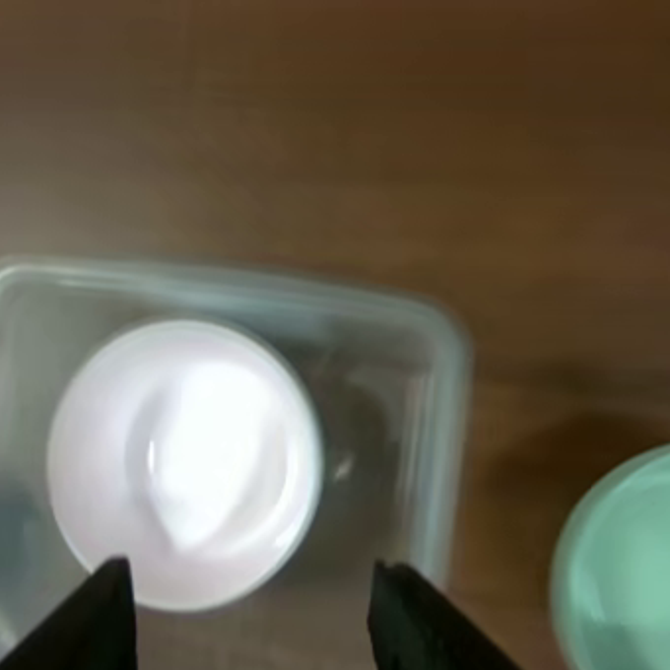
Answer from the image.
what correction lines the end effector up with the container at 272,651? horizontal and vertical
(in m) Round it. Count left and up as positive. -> (+0.00, -0.19)
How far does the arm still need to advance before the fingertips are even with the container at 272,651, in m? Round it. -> 0.15
